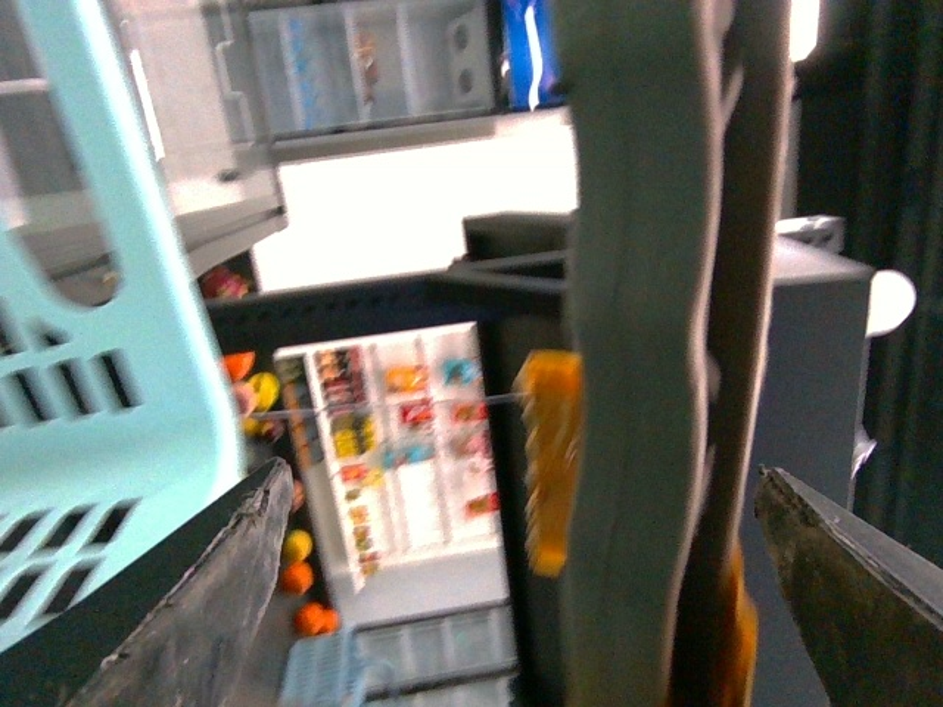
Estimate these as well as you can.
The pale teal basket near 89,368: left or right of the hand?
Answer: left
What forward distance along the gripper's pointing direction separates the fingertips from the pale teal basket near 89,368 in mm? Just the number.
Answer: 119
